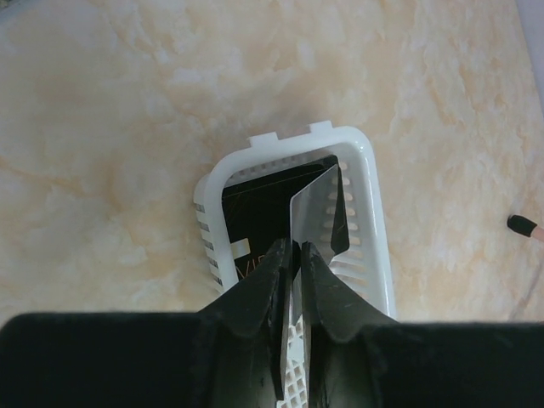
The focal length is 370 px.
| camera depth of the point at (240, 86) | 20 cm |
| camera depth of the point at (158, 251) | 19 cm |
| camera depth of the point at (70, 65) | 16 cm |
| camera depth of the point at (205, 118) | 19 cm |
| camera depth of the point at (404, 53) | 28 cm |
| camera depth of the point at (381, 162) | 27 cm |
